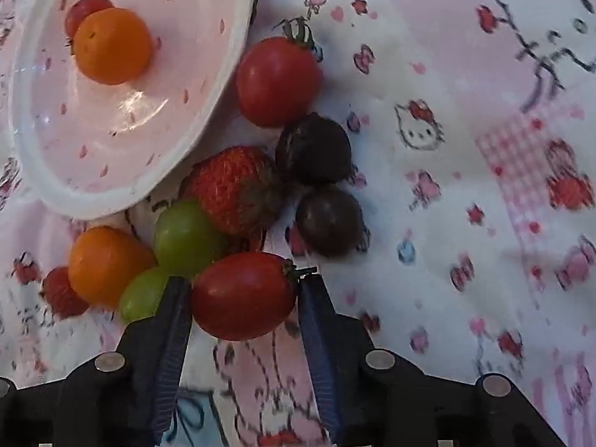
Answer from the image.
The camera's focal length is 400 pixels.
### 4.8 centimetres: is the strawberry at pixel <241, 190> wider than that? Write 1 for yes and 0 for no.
0

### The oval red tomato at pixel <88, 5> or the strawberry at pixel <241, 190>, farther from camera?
the oval red tomato

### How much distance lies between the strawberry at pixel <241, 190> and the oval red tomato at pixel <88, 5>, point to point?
154 millimetres

